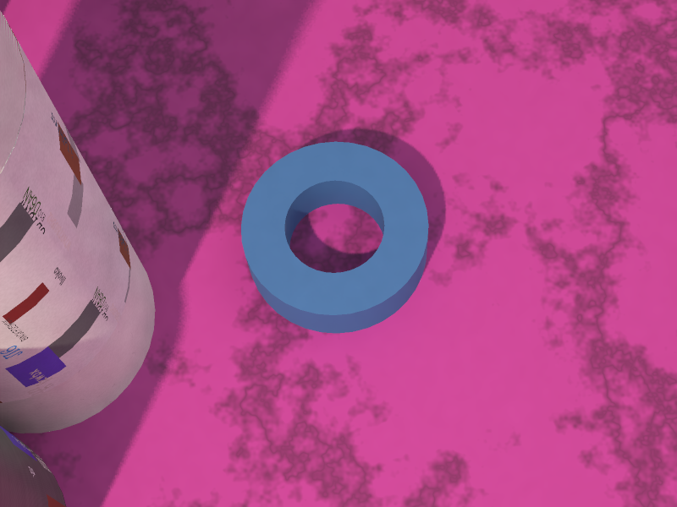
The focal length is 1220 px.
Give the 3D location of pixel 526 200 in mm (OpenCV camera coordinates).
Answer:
(63, -18, 410)

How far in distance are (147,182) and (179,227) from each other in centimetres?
2.1

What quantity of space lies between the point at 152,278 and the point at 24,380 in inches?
3.04

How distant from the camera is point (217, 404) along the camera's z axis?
38.9cm

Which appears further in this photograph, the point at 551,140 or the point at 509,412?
the point at 551,140

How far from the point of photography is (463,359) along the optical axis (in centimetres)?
39.1

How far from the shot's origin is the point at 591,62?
428 millimetres

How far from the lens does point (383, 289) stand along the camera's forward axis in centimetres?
38.0

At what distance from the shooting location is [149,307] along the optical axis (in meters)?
0.39

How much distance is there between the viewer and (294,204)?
0.40 m

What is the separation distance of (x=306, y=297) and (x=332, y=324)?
13 mm

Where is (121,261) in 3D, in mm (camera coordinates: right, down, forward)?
(-63, 2, 352)

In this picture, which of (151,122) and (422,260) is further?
(151,122)

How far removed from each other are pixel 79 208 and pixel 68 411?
3.68 inches

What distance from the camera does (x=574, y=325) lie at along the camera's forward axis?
1.290ft

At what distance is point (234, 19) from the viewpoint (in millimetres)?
441

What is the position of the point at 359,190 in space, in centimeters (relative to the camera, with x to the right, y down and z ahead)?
(0.7, -2.1, 39.7)

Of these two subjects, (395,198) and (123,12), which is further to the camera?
(123,12)

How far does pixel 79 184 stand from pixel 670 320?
0.645ft

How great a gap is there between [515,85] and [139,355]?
6.29 inches

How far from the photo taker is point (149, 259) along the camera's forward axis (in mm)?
408
